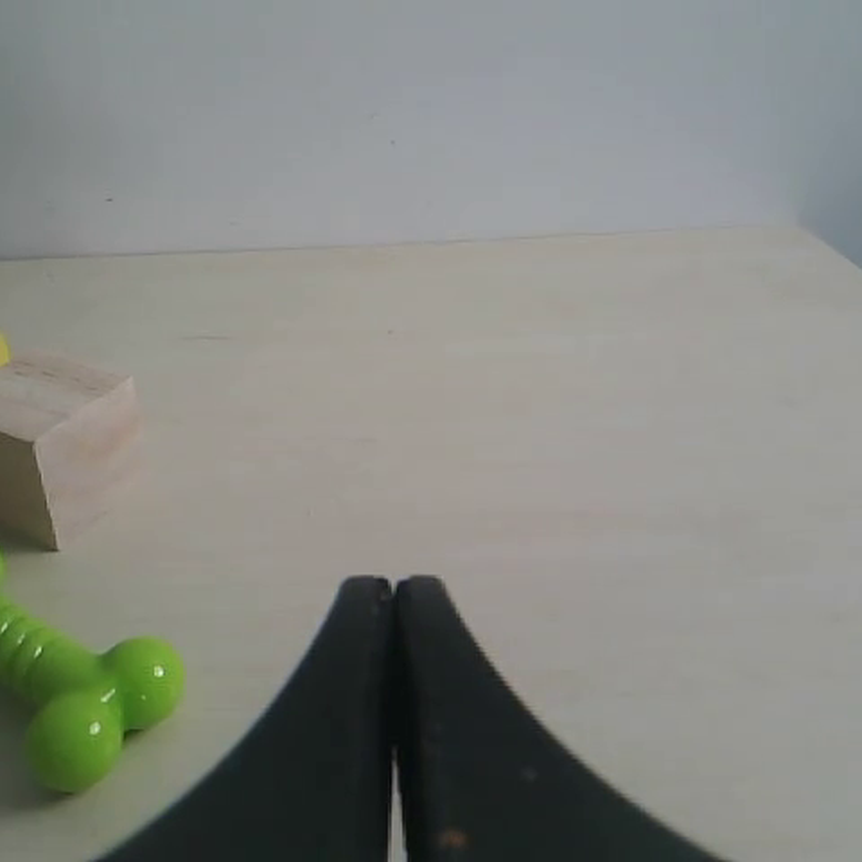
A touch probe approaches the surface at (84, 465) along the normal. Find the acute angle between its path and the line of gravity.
87 degrees
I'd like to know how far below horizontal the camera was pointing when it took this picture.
34 degrees
